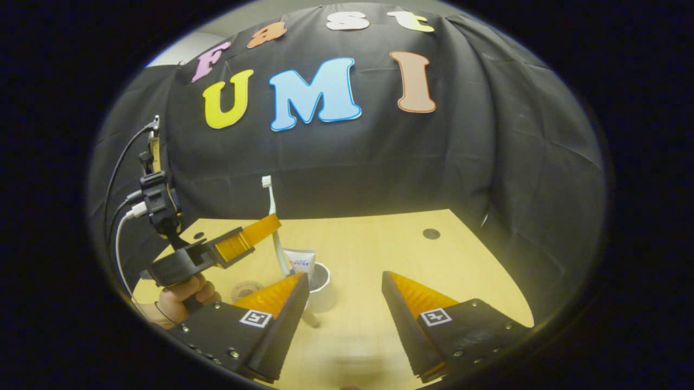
In the comparison between the pale wooden desktop at 379,254 and point 222,189, the closer to the camera is the pale wooden desktop at 379,254.
Point 247,310 appears at a camera distance of 66 mm.
The actual distance between the pale wooden desktop at 379,254 and point 396,215 is close to 222 mm.
